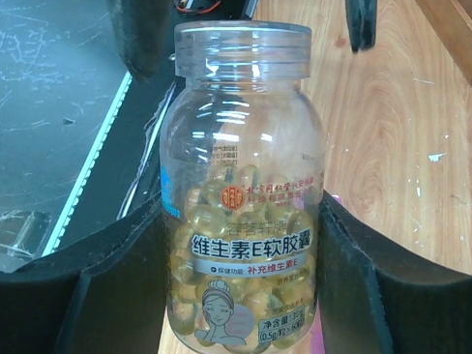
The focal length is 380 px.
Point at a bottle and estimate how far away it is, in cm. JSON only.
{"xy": [241, 136], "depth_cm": 9.4}
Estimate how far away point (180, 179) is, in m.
0.10
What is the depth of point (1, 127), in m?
0.43
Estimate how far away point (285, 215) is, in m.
0.10
